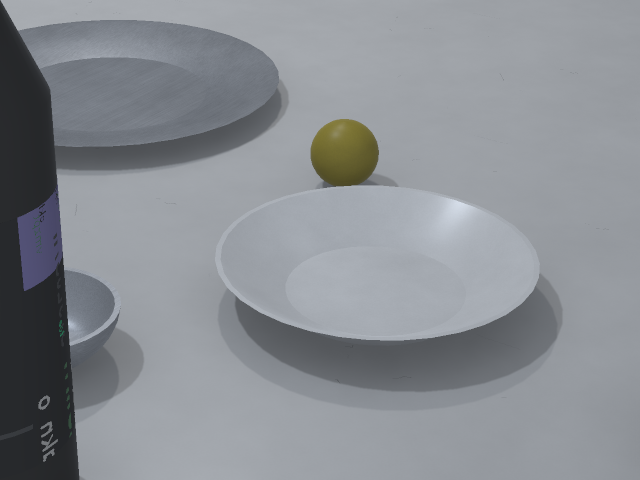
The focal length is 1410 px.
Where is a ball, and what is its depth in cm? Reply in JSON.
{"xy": [344, 153], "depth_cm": 85.6}
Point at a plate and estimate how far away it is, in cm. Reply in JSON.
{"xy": [377, 263], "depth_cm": 78.7}
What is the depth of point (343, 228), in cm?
81.2
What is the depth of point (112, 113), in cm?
97.1
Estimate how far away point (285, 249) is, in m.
0.789
